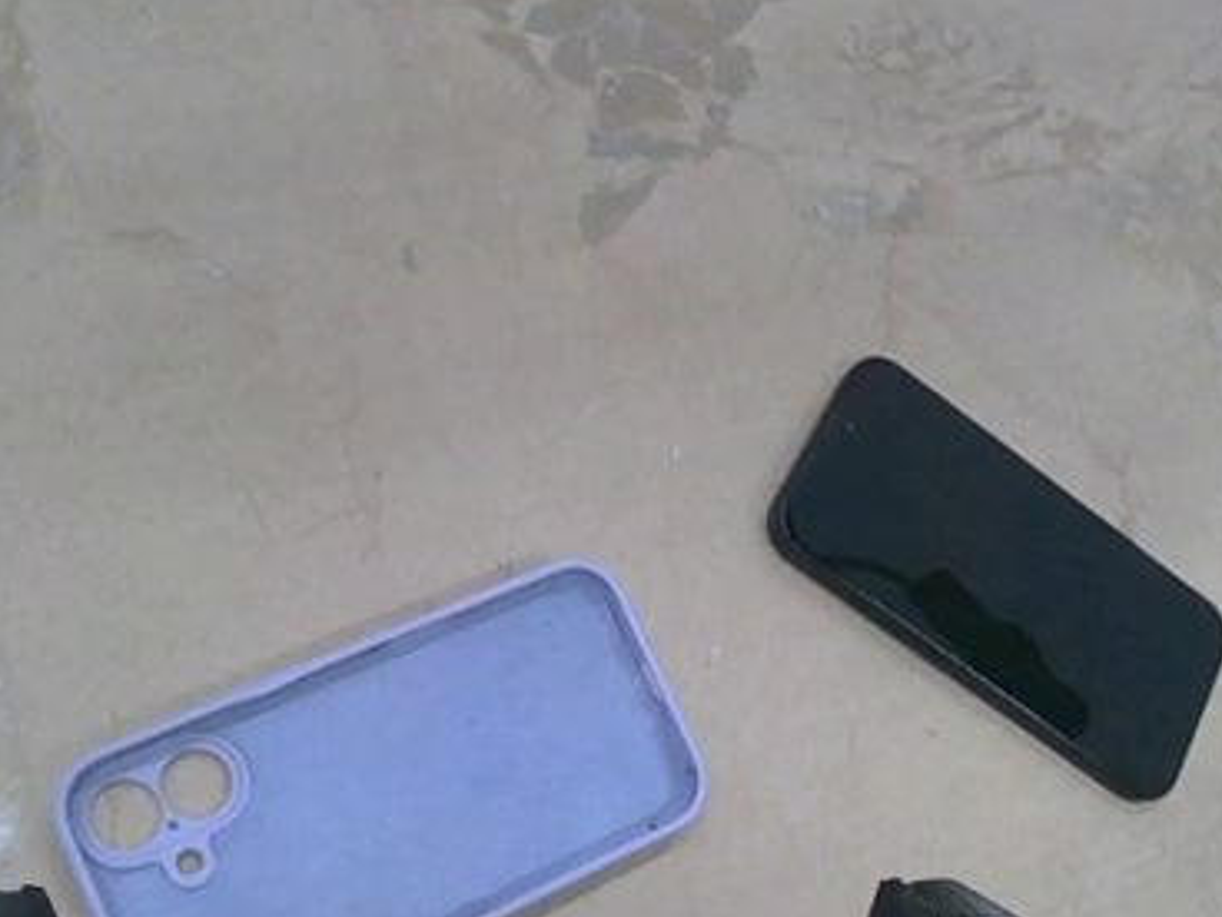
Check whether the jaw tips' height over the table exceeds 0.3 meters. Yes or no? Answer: No.
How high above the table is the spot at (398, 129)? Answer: 0.000 meters.
